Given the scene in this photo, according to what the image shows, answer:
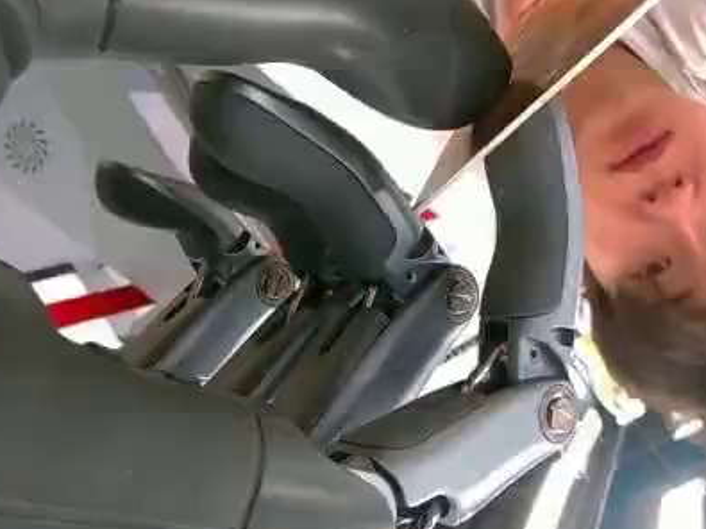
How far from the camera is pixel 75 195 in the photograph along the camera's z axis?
1.44 metres

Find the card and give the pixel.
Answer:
(587, 0)

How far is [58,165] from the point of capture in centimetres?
144.6

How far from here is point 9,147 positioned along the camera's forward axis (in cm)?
145.9

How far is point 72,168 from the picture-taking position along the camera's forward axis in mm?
1441
